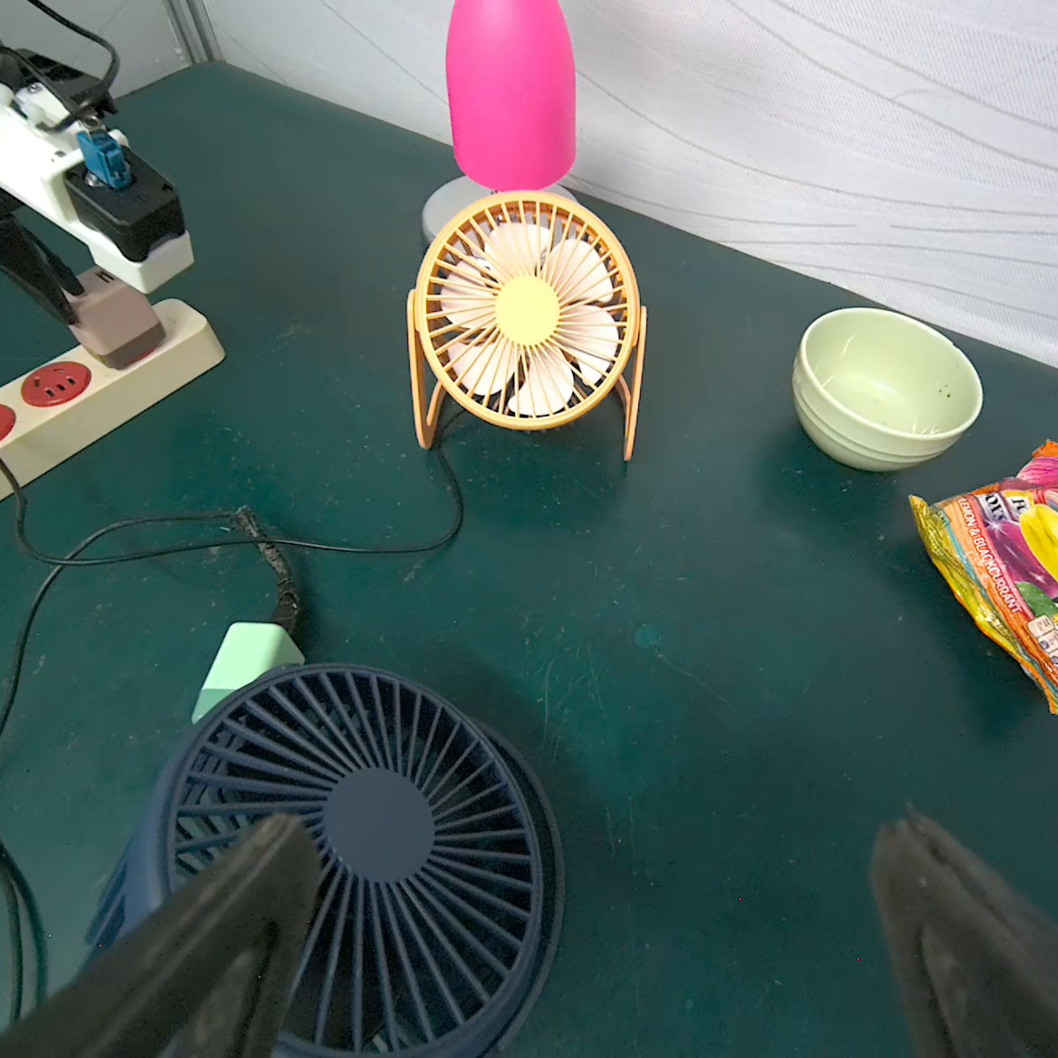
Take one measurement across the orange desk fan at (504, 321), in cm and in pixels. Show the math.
Physical span ≈ 14.1 cm
Endpoints: (407, 315), (646, 330)
Span in the image = sqrt((646 - 407)^2 + (330 - 315)^2) = 239 px
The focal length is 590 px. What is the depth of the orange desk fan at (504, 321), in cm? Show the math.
Distance = focal length * physical span / span in the image = 590 * 14.1 / 239 = 34.8 cm
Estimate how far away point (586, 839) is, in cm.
28.3
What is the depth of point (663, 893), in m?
0.273
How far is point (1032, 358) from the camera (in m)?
0.524
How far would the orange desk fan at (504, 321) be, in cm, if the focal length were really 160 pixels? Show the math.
Distance = focal length * physical span / span in the image = 160 * 14.1 / 239 = 9.4 cm
